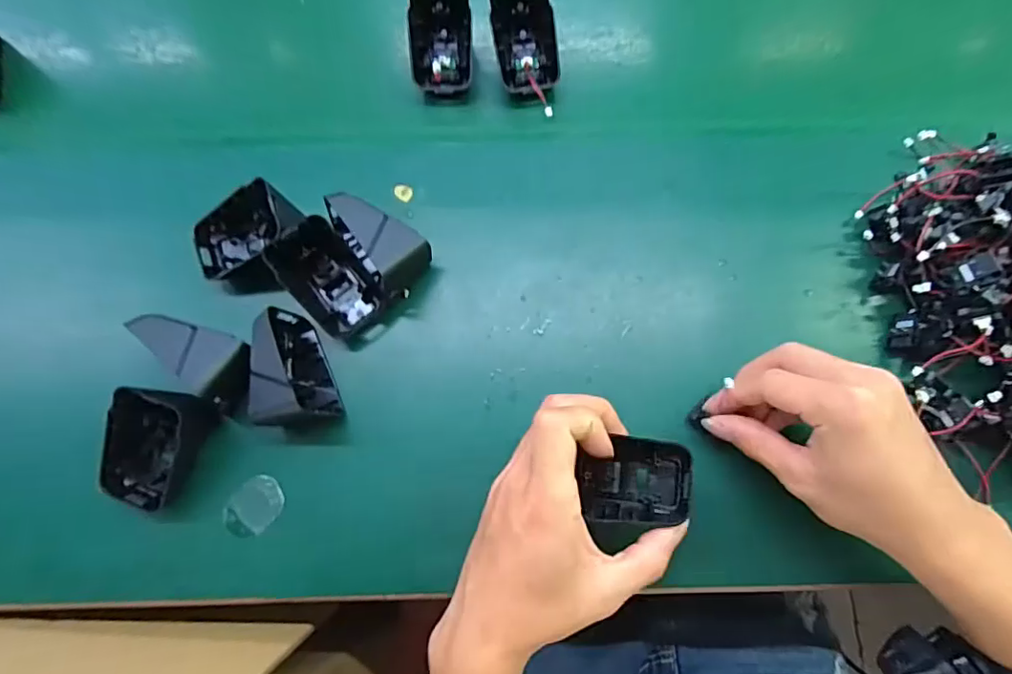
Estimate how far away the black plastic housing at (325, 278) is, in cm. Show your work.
Edges: (286, 232), (369, 328)
True size ~ 7.9 cm
Apparent size = sqrt((369 - 286)**2 + (328 - 232)**2) = 127 px
Focal length ~ 550 px
Depth = focal length * true size / apparent size = 550 * 7.9 / 127 = 34.2 cm
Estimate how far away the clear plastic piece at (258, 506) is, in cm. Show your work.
Edges: (229, 531), (278, 482)
True size ~ 4.2 cm
Apparent size = sqrt((278 - 229)**2 + (531 - 482)**2) = 69 px
Depth = focal length * true size / apparent size = 550 * 4.2 / 69 = 33.5 cm
